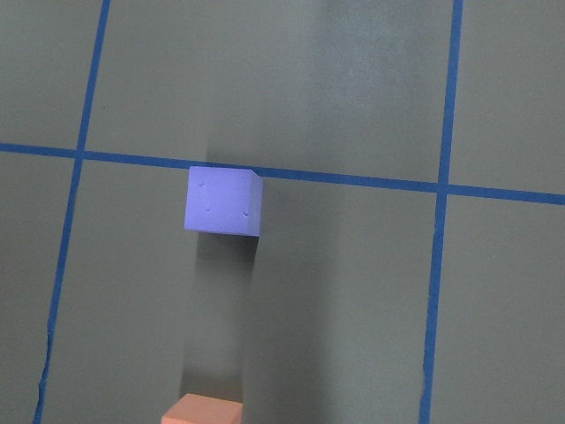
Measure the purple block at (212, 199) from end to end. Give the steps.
Physical size ≈ 7.3 cm
Opposite edges: (187, 197), (260, 203)
Apparent size = √((260 − 187)² + (203 − 197)²) = 73 px
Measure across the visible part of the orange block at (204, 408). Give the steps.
Physical size ≈ 6.8 cm
Opposite edges: (171, 408), (242, 408)
Apparent size = 242 − 171 = 71 px
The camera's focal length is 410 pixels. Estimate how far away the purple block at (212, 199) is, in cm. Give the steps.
Distance = focal length × physical size ÷ apparent size = 410 × 7.3 ÷ 73 = 41.0 cm
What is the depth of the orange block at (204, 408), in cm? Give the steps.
Distance = focal length × physical size ÷ apparent size = 410 × 6.8 ÷ 71 = 39.3 cm
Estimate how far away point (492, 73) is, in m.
0.42
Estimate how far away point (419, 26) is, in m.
0.43
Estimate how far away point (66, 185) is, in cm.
46.7
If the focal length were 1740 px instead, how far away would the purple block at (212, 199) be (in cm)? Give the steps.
Distance = focal length × physical size ÷ apparent size = 1740 × 7.3 ÷ 73 = 174.0 cm
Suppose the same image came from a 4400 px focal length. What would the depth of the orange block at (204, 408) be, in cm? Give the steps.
Distance = focal length × physical size ÷ apparent size = 4400 × 6.8 ÷ 71 = 421.4 cm
